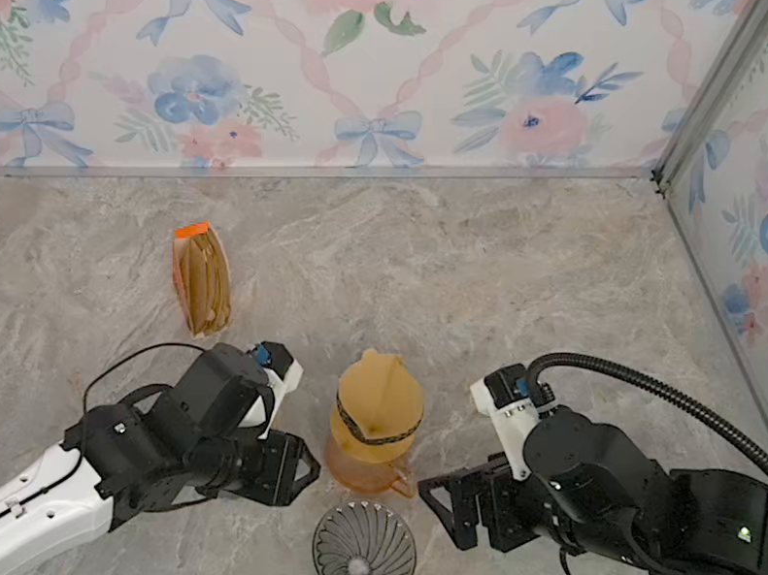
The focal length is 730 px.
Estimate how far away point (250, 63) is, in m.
1.128
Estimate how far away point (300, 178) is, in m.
1.241
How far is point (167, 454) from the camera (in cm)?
55.8
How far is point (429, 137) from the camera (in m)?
1.243
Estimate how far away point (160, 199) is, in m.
1.208
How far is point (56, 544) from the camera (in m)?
0.505
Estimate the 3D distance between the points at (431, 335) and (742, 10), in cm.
64.9
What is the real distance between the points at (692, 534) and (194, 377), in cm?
37.5
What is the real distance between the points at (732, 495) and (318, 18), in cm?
80.9
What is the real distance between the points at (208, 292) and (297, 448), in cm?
36.5
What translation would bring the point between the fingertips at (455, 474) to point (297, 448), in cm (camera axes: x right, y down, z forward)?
-15.6, -3.2, -2.2
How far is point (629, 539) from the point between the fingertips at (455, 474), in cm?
22.7
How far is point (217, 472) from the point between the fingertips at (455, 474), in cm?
24.3
